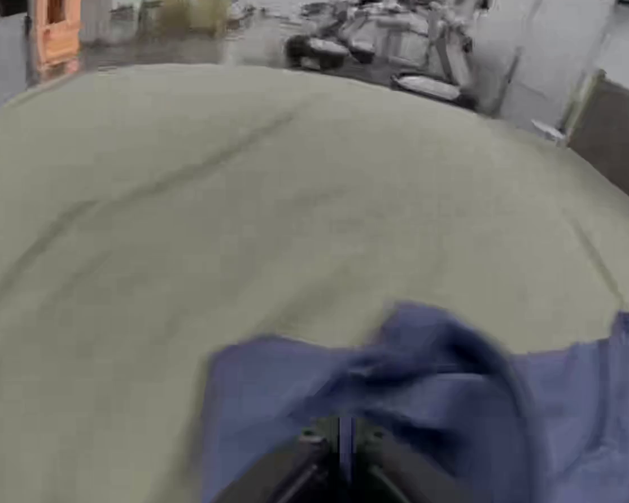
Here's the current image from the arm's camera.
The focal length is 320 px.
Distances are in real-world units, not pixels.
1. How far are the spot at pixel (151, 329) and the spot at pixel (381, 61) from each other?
My estimate is 195.4 inches.
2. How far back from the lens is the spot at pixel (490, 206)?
Maybe 14.4 inches.
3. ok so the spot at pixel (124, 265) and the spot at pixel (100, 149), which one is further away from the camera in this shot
That would be the spot at pixel (100, 149).
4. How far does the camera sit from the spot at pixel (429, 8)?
It's about 68.7 inches away.
